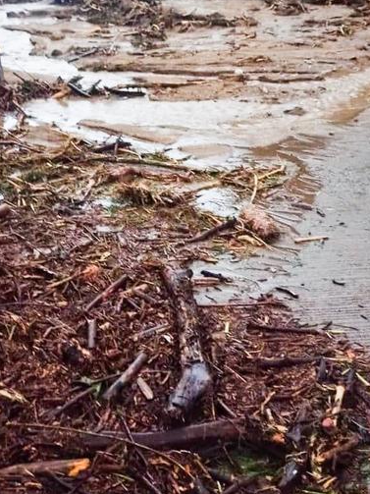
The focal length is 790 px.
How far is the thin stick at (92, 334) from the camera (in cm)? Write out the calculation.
Edge pixels: (92, 319), (91, 349)
True size ≈ 13.7 cm
Apparent size = √((92 - 91)² + (349 - 319)²) = 30 px
Depth = focal length × true size / apparent size = 790 × 13.7 / 30 = 360.8 cm
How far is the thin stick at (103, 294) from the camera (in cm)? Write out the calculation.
Edge pixels: (83, 312), (128, 275)
True size ≈ 29.5 cm
Apparent size = √((128 - 83)² + (312 - 275)²) = 58 px
Depth = focal length × true size / apparent size = 790 × 29.5 / 58 = 401.8 cm
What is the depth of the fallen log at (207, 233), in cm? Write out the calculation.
Edge pixels: (185, 244), (236, 220)
True size ≈ 36.2 cm
Apparent size = √((236 - 185)² + (244 - 220)²) = 56 px
Depth = focal length × true size / apparent size = 790 × 36.2 / 56 = 510.7 cm
